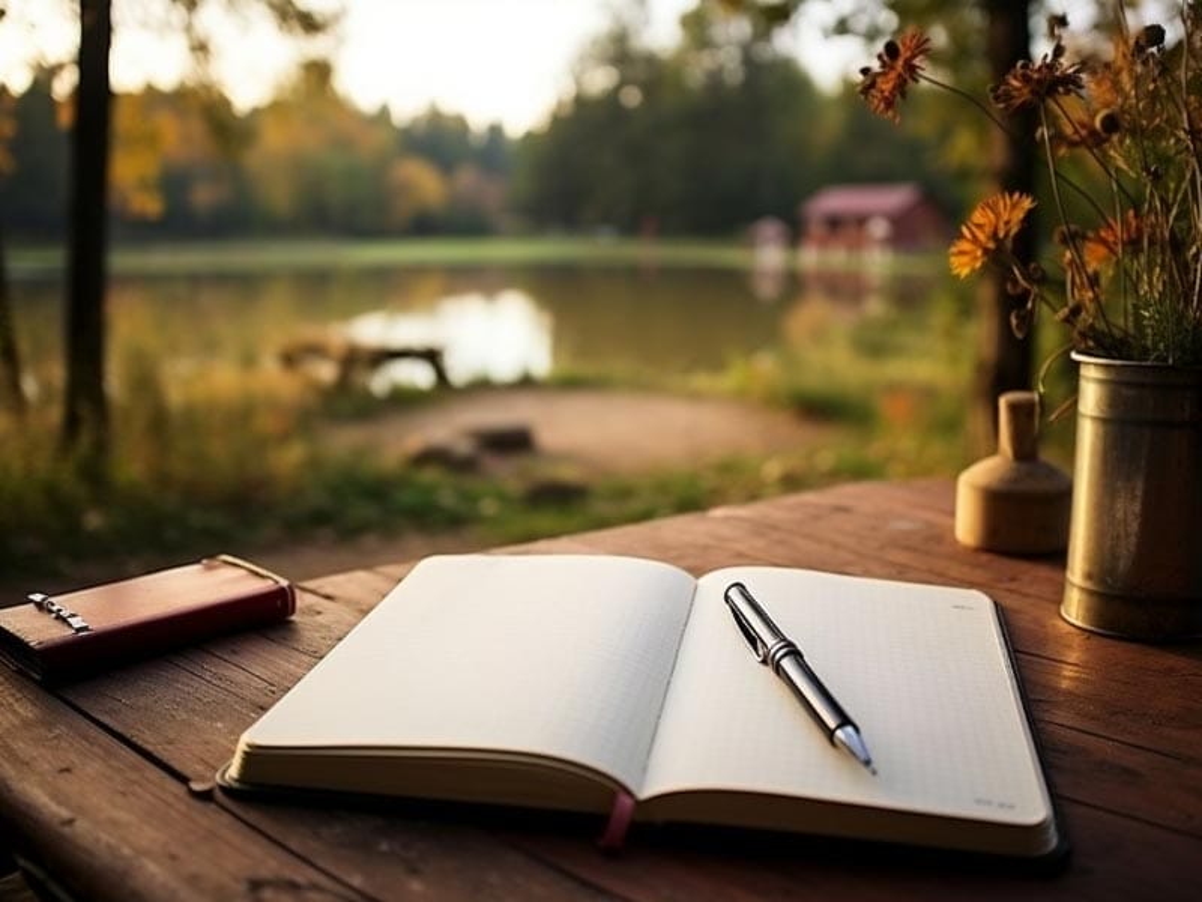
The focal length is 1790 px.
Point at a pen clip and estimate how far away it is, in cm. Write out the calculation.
Location: (745, 626)
Edge pixels: (727, 587), (764, 663)
Apparent size = √((764 − 727)² + (663 − 587)²) = 85 px
Actual size ≈ 3.4 cm
Depth = focal length × actual size / apparent size = 1790 × 3.4 / 85 = 71.6 cm
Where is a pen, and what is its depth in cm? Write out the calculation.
Location: (795, 672)
Edge pixels: (726, 588), (875, 773)
Apparent size = √((875 − 726)² + (773 − 588)²) = 238 px
Actual size ≈ 9.1 cm
Depth = focal length × actual size / apparent size = 1790 × 9.1 / 238 = 68.4 cm
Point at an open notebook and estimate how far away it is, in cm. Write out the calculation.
Location: (667, 705)
Edge pixels: (301, 681), (1028, 723)
Apparent size = √((1028 − 301)² + (723 − 681)²) = 728 px
Actual size ≈ 27.2 cm
Depth = focal length × actual size / apparent size = 1790 × 27.2 / 728 = 66.9 cm
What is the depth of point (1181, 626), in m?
0.80
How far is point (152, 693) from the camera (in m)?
0.73
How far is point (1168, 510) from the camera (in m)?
0.78
